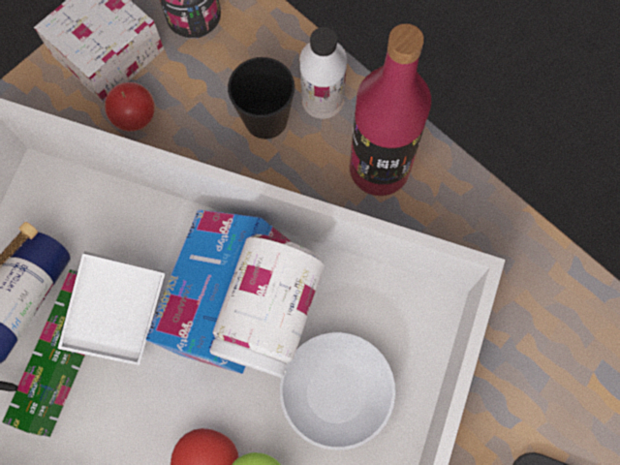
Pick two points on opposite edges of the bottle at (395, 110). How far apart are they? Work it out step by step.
Actual span ≈ 7.2 cm
Opposite edges: (357, 99), (425, 120)
Span in pixels = √((425 - 357)² + (120 - 99)²) = 71 px
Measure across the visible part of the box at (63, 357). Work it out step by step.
Actual span ≈ 5.5 cm
Opposite edges: (35, 345), (81, 365)
Span in pixels = √((81 - 35)² + (365 - 345)²) = 50 px
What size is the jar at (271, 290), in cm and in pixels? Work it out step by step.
Actual span ≈ 12.6 cm
Opposite edges: (246, 365), (288, 242)
Span in pixels = √((288 - 246)² + (365 - 242)²) = 130 px
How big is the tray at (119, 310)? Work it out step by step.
Actual span ≈ 8.8 cm
Opposite edges: (72, 298), (151, 319)
Span in pixels = √((151 - 72)² + (319 - 298)²) = 82 px
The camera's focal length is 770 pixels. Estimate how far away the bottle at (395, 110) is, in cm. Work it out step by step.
Distance from the camera = focal length · actual span / span in pixels = 770 · 7.2 / 71 = 78.1 cm
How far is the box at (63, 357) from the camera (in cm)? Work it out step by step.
Distance from the camera = focal length · actual span / span in pixels = 770 · 5.5 / 50 = 84.7 cm
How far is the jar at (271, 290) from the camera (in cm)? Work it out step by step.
Distance from the camera = focal length · actual span / span in pixels = 770 · 12.6 / 130 = 74.6 cm
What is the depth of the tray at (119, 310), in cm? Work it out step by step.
Distance from the camera = focal length · actual span / span in pixels = 770 · 8.8 / 82 = 82.6 cm
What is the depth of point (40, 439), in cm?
86.2
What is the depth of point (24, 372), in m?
0.844
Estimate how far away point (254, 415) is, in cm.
86.7
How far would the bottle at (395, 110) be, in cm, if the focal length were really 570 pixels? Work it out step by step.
Distance from the camera = focal length · actual span / span in pixels = 570 · 7.2 / 71 = 57.8 cm
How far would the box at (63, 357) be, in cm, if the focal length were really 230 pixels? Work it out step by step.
Distance from the camera = focal length · actual span / span in pixels = 230 · 5.5 / 50 = 25.3 cm
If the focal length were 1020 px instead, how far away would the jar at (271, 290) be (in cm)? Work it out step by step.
Distance from the camera = focal length · actual span / span in pixels = 1020 · 12.6 / 130 = 98.9 cm
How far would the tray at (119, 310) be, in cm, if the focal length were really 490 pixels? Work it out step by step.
Distance from the camera = focal length · actual span / span in pixels = 490 · 8.8 / 82 = 52.6 cm
